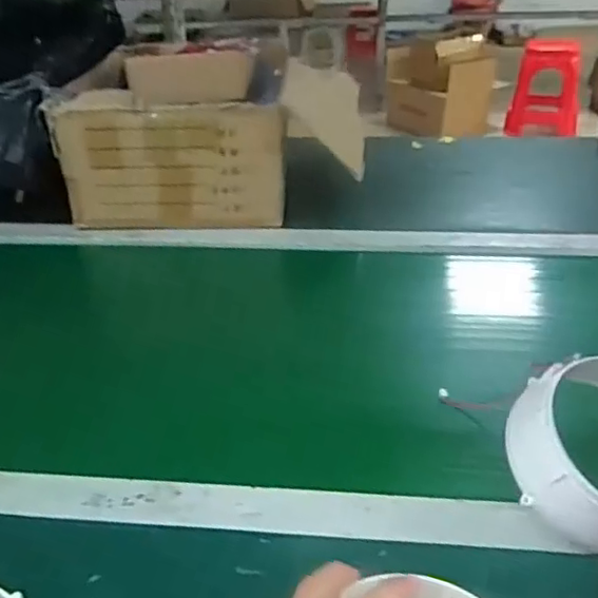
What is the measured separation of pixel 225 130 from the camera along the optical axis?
785 mm

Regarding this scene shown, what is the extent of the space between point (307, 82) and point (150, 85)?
0.858 feet

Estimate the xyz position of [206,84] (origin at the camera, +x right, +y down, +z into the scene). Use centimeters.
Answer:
(-13.6, -31.5, 91.9)

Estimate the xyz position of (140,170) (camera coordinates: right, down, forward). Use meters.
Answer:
(-0.210, -0.171, 0.833)

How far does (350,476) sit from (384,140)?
0.601 metres

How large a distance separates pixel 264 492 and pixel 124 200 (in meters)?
0.511

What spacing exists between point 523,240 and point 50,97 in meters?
0.632

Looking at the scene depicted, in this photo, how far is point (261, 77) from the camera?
958 millimetres

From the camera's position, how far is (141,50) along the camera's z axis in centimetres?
109.5

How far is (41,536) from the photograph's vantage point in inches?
17.87

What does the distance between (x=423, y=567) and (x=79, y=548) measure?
235 mm

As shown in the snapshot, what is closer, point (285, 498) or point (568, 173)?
point (285, 498)

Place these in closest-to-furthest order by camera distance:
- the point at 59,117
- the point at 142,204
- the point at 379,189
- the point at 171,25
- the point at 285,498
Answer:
the point at 285,498 < the point at 59,117 < the point at 142,204 < the point at 379,189 < the point at 171,25

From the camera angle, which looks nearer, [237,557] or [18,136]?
[237,557]

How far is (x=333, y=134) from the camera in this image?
1082 millimetres

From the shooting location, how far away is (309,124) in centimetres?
105.0

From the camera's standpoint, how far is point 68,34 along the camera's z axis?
3.027 feet

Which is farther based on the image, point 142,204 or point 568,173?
point 568,173

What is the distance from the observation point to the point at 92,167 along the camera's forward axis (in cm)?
81.3

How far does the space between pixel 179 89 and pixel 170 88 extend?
14mm

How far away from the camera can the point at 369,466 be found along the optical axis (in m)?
1.172

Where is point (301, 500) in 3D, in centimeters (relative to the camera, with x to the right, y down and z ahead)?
(0.1, 15.1, 48.5)

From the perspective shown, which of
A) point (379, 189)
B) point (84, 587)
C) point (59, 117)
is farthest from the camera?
point (379, 189)
